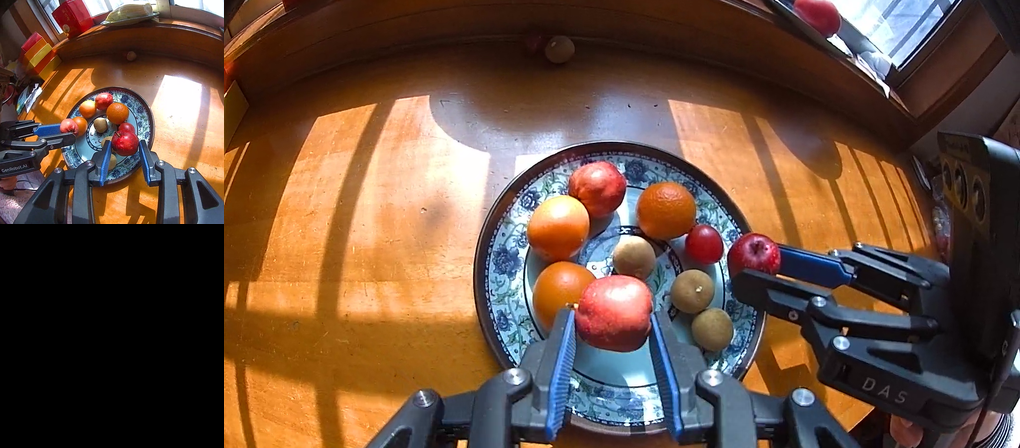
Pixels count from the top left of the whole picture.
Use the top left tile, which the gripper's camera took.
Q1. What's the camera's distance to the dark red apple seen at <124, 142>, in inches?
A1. Roughly 4.3 inches from the viewpoint.

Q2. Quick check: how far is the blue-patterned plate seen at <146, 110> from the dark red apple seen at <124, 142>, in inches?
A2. 3.0 inches or so.

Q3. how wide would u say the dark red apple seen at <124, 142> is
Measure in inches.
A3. Around 1.2 inches, I'd say.

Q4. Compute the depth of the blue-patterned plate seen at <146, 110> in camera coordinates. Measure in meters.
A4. I'd say 0.165 meters.

